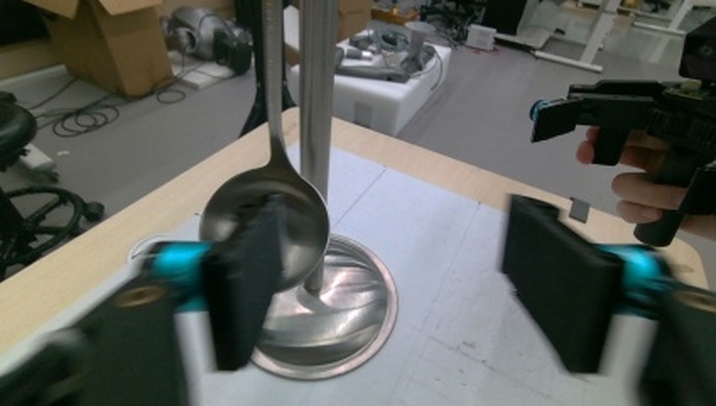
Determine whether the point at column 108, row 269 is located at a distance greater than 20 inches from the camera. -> Nope
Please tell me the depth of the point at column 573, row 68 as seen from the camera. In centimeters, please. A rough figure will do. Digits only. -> 296
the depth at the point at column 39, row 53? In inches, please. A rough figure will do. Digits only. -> 78
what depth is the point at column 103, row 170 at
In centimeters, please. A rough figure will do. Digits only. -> 145
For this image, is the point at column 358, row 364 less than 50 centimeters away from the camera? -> Yep
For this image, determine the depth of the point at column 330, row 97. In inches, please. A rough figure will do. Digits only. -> 8
